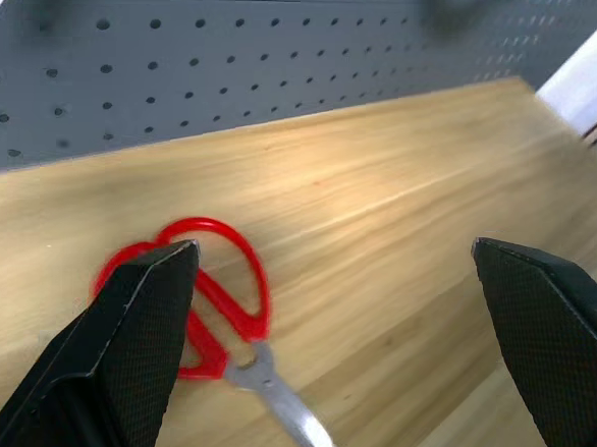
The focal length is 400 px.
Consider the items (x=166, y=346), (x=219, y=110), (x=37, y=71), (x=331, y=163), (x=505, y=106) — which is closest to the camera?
(x=166, y=346)

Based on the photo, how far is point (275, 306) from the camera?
0.232 metres

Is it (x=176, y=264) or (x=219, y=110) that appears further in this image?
(x=219, y=110)

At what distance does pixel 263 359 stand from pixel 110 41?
0.176 meters

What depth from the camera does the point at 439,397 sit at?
9.35 inches

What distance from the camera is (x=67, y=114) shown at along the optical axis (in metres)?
0.212

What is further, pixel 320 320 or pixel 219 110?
pixel 219 110

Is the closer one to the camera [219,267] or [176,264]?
[176,264]

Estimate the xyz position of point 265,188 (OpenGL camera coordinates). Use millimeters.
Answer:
(-23, 24, -277)

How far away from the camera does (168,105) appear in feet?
0.806

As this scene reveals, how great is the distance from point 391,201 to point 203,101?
0.513 ft

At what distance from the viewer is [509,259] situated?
88mm

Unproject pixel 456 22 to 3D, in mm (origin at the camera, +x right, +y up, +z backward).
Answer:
(136, 173, -342)

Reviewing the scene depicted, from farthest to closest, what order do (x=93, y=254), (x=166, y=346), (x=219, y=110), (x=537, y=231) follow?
(x=537, y=231) > (x=219, y=110) > (x=93, y=254) > (x=166, y=346)

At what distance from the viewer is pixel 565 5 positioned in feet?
1.425

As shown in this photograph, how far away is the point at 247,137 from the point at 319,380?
6.90 inches

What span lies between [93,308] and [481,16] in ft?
1.327

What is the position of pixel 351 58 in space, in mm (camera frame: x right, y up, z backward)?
(40, 126, -305)

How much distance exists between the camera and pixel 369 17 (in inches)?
10.94

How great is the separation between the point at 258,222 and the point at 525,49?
415 mm

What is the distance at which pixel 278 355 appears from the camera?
21.8cm

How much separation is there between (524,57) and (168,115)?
1.471ft

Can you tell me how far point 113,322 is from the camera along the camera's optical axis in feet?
0.216
